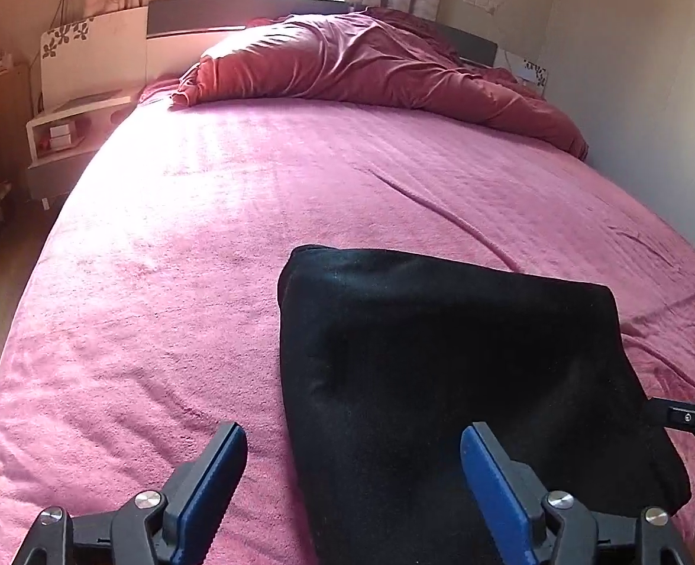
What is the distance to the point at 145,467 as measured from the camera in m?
0.186

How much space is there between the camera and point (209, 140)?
63.9 centimetres

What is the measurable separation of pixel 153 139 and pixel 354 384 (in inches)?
27.50

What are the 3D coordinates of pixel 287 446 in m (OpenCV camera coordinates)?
(-0.039, 0.105, 0.217)

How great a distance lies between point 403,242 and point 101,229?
375 mm

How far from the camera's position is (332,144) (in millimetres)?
679

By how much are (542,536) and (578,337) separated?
0.871ft

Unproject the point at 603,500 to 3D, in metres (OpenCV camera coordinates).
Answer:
(0.186, 0.150, 0.179)

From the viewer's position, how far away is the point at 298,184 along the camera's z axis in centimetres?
50.1

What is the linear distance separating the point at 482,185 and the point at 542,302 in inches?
16.47

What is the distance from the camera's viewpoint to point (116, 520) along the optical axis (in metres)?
0.056

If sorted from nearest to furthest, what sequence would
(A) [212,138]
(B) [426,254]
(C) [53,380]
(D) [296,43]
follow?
(C) [53,380] → (B) [426,254] → (A) [212,138] → (D) [296,43]

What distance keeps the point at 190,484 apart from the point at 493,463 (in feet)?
0.257

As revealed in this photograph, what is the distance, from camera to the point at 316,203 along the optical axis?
45.8 centimetres

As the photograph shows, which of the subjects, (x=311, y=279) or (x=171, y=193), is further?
(x=171, y=193)

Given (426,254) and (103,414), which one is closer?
(103,414)

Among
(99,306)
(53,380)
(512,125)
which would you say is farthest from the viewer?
(512,125)

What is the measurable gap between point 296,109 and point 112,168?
52.6 cm

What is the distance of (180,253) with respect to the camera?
0.351m

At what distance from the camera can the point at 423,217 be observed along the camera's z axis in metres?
0.474

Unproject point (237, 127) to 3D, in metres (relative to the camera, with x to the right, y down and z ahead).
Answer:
(-0.236, -0.342, 0.720)

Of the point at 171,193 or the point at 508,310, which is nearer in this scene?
the point at 508,310

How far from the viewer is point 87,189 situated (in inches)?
18.67
